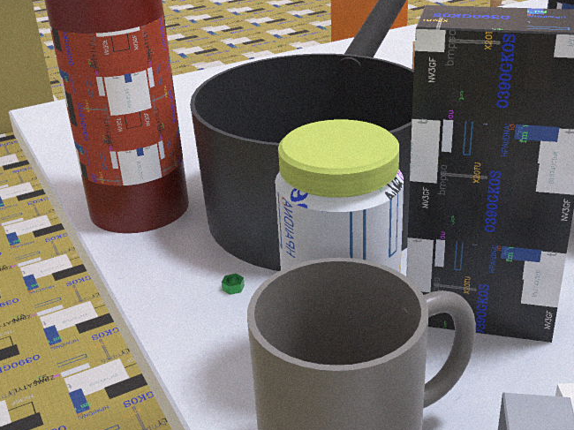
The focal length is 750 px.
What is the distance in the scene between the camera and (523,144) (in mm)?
371

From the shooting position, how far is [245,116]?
0.595m

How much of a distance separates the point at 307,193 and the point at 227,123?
0.250 m

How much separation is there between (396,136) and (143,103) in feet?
0.569

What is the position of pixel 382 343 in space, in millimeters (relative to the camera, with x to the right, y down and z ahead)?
(46, 61, 357)

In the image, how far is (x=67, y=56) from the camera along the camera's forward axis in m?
0.493

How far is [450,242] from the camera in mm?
411

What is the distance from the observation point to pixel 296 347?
0.361m

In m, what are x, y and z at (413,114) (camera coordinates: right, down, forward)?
(0.064, -0.051, 0.379)

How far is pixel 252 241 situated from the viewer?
0.500 meters

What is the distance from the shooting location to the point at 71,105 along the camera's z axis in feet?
1.691

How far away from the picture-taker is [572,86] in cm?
35.0

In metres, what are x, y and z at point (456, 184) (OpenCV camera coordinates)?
(0.089, -0.016, 0.392)

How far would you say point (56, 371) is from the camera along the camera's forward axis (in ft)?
5.533
